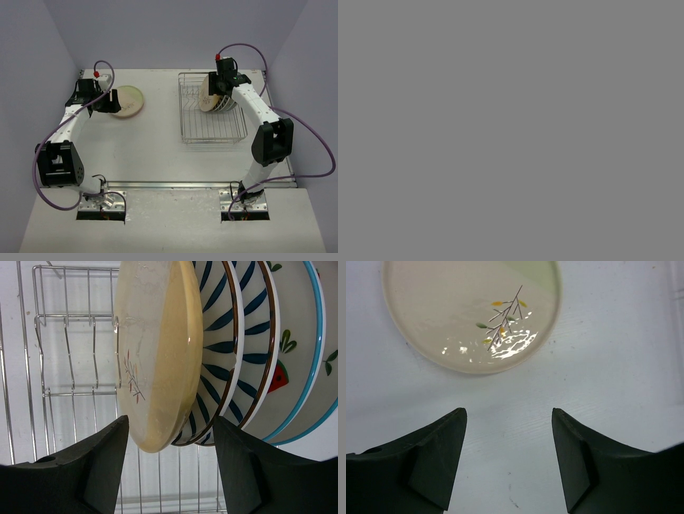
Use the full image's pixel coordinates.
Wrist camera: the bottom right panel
Question: Tell me the sideways distance I'd have to cover to line up with the twig motif at 506,312. Measure in cm. Positive means left.
Answer: 0.7

Question: How far ahead, along the approach direction, is the twig motif at 506,312 from the gripper fingers in cm?
Answer: 16.7

